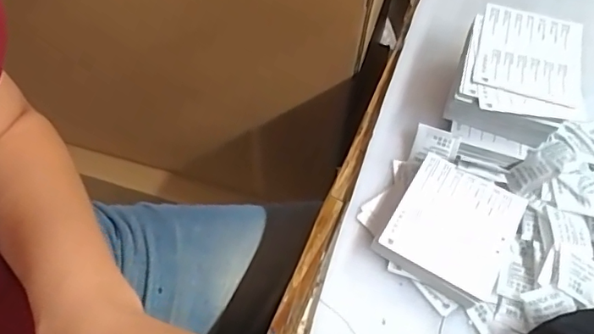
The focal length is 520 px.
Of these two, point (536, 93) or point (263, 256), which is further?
point (263, 256)

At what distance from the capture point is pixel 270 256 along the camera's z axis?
534 millimetres

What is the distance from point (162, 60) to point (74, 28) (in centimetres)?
11.0

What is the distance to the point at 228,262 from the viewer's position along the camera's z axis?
0.469 metres

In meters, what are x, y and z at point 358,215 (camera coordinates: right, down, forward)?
(0.053, 0.042, 0.444)

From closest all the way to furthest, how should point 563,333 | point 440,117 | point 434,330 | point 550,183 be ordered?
point 563,333
point 434,330
point 550,183
point 440,117

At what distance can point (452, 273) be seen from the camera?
39.6 centimetres

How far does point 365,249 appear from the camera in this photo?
1.412ft

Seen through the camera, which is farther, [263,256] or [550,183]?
[263,256]

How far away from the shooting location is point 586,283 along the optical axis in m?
0.413

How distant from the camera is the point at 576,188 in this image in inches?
17.49

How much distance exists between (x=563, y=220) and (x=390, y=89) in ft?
0.660

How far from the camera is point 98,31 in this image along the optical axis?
60.4 cm

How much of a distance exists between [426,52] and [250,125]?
268 millimetres

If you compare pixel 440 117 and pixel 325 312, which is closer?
pixel 325 312

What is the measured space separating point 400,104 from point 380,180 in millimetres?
89

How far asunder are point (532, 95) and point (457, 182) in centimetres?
10.8

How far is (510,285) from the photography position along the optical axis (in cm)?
41.1

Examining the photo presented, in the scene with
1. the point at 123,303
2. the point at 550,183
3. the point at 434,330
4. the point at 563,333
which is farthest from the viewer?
the point at 550,183

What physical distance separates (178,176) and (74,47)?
1.165 ft

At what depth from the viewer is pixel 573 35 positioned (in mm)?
496

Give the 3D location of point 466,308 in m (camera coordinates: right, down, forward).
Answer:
(0.133, 0.111, 0.404)

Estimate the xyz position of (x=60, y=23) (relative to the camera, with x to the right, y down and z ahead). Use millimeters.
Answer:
(-278, -169, 609)
